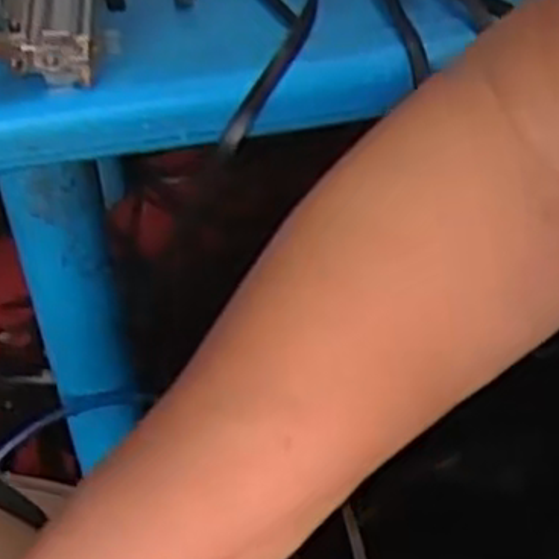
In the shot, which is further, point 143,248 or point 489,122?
point 143,248

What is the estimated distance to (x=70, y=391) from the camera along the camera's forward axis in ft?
2.462

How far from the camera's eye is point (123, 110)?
20.08 inches

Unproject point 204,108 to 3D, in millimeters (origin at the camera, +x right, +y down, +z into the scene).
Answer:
(-36, -83, 515)

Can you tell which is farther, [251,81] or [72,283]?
[72,283]

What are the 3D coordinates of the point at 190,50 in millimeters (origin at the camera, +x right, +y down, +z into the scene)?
(-44, -113, 524)

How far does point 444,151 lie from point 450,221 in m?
0.022

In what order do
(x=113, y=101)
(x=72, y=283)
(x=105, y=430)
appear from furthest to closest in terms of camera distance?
(x=105, y=430) → (x=72, y=283) → (x=113, y=101)

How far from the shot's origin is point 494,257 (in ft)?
1.012

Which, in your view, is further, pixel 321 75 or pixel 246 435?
pixel 321 75

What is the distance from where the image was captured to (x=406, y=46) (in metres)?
0.515

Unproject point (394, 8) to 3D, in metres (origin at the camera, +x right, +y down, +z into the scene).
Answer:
(0.057, -0.136, 0.539)

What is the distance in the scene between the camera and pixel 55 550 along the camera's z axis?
0.256 m

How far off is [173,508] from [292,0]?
1.172 ft

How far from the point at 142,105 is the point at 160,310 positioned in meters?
0.702

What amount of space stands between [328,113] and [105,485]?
300mm

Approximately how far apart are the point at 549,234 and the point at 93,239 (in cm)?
39.5

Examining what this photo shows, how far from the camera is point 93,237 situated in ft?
2.156

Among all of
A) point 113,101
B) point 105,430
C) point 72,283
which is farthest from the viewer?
point 105,430

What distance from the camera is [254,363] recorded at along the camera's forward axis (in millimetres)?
286

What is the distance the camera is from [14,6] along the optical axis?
53.2cm

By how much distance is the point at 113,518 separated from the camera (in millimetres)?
259

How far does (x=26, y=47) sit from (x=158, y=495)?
288mm
